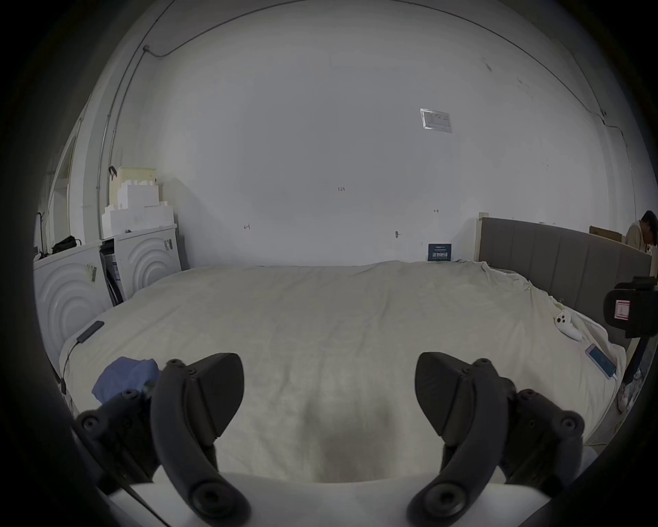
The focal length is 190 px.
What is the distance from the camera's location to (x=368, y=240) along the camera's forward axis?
3.910ft

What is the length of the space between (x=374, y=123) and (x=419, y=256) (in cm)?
90.8

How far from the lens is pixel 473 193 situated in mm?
1038

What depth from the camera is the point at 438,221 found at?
3.669 feet

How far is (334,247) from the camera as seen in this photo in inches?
48.13

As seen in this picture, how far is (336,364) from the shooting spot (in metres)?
0.379

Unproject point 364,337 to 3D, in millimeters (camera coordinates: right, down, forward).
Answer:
(87, 185, 466)

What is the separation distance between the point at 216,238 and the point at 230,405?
1.465 metres

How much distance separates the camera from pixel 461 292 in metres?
0.648

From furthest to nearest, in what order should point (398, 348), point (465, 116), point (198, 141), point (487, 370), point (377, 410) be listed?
1. point (198, 141)
2. point (465, 116)
3. point (398, 348)
4. point (377, 410)
5. point (487, 370)

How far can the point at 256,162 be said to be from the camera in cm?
111.7

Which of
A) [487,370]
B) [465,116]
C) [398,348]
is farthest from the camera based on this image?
[465,116]

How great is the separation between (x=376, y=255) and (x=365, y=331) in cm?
78.7

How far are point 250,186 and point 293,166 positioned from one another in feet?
1.040

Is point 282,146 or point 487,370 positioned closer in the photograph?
point 487,370

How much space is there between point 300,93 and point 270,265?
1.213 meters

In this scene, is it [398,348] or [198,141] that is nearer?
[398,348]

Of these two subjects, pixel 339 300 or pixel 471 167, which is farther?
pixel 471 167

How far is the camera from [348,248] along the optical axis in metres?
1.215

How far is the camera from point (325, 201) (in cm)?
115.5

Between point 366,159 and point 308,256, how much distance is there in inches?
28.29

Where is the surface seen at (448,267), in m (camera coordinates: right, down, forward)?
(0.676, 0.020, 0.972)

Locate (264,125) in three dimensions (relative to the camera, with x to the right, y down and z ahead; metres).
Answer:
(-0.437, -0.931, 1.045)
